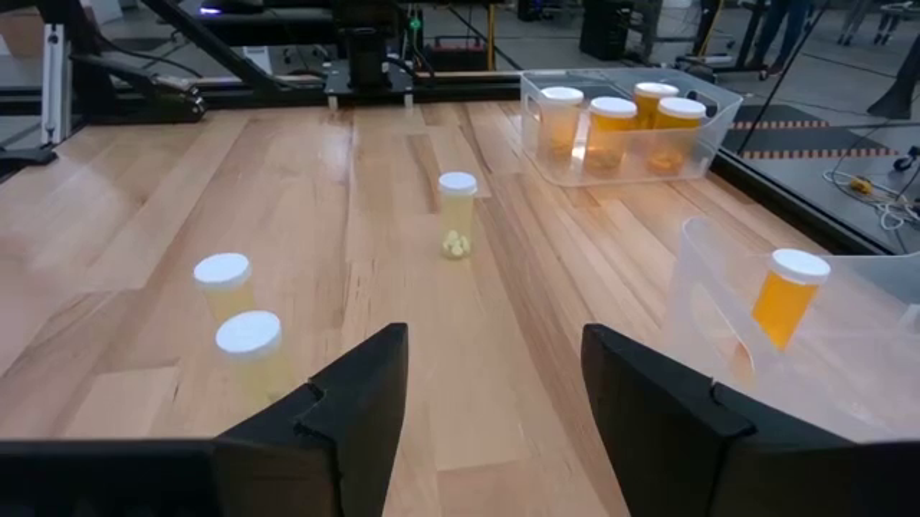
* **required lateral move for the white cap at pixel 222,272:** left
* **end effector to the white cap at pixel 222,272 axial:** 12.6 cm
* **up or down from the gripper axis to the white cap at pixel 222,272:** down
